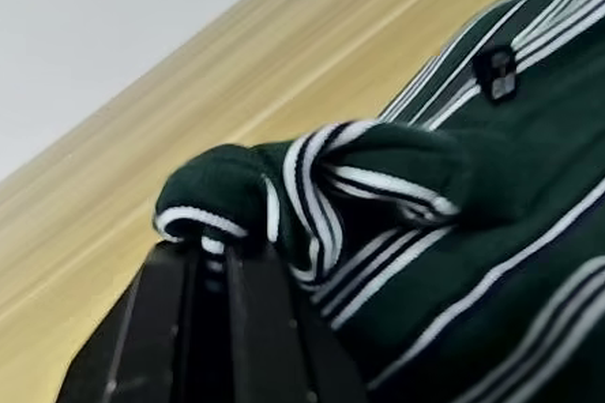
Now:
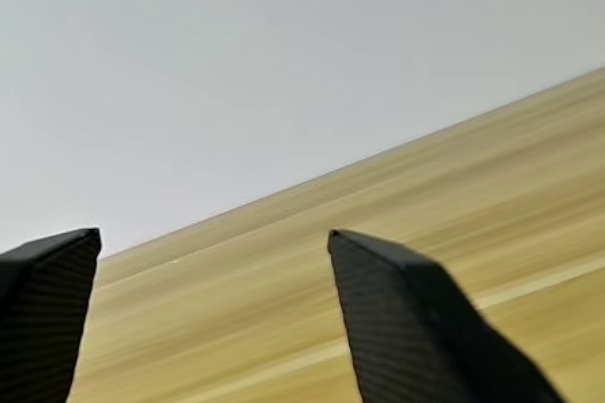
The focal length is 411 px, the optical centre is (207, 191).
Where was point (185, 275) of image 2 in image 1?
[85, 160]
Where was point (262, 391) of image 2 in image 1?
hidden
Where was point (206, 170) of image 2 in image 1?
[72, 55]
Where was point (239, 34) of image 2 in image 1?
out of view
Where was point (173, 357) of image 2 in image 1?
[92, 217]
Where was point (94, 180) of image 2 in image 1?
out of view
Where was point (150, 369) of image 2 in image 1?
[73, 235]
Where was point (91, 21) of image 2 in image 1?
out of view
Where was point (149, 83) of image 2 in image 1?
out of view
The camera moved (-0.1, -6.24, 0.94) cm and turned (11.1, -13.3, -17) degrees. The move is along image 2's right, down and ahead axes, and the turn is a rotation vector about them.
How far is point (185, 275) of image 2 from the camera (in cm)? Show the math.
Same point in image 1: (85, 160)
Lens distortion: small
Without the rotation = (85, 160) rotated by (-11.1, 13.3, 17) degrees = (185, 220)
Parallax in y = 220 - 275 = -55 px
Pixels from centre = 220 - 191 = 29 px
Depth = (focal length · move down - pixels from centre · move ahead) / parallax = (411 · (-6.24) - 29 · 0.94) / (-55) = (-2564.64 - 27.26) / (-55) = -2591.9 / (-55) = 47.1 cm
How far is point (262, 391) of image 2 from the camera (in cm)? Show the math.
Same point in image 1: hidden, so can't triangulate
Depth ≈ 25.3 cm
